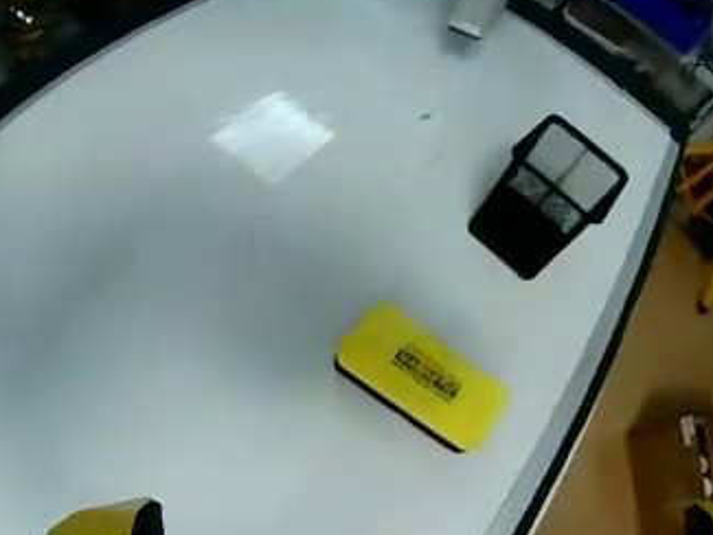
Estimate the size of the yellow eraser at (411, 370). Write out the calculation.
Real size ≈ 10.9 cm
Endpoints: (354, 330), (492, 427)
Apparent size = √((492 − 354)² + (427 − 330)²) = 169 px
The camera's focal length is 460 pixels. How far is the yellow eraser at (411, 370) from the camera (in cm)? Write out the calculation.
Depth = focal length × real size / apparent size = 460 × 10.9 / 169 = 29.7 cm
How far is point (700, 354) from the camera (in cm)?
151.1
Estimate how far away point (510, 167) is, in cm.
31.4
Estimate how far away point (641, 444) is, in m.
1.19
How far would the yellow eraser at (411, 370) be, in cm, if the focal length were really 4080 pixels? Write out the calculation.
Depth = focal length × real size / apparent size = 4080 × 10.9 / 169 = 263.1 cm
